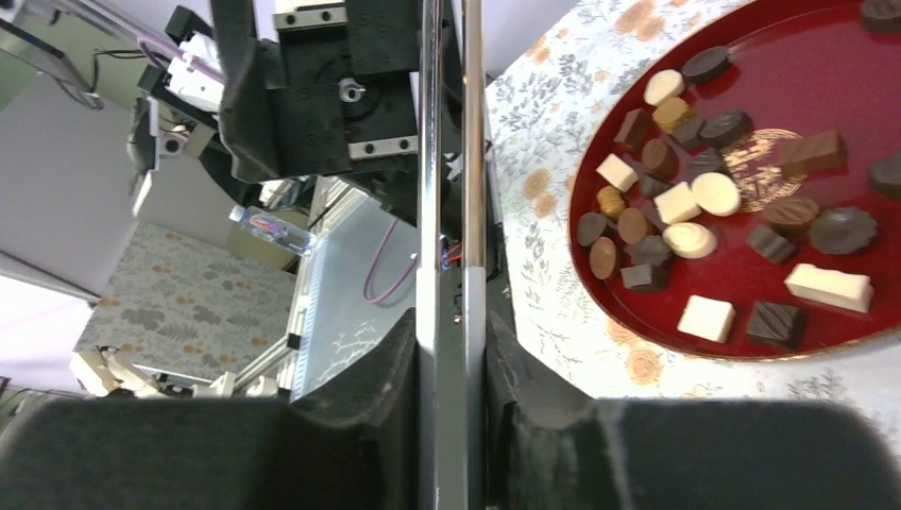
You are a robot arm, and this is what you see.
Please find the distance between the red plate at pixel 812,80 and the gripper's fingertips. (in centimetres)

approx 35.5 cm

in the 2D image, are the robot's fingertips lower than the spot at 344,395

No.

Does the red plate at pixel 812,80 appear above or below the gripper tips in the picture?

In the picture, the red plate at pixel 812,80 is above the gripper tips.

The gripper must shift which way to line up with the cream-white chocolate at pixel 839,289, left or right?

My answer: right.

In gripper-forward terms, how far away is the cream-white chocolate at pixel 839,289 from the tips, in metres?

The cream-white chocolate at pixel 839,289 is 0.070 m ahead.

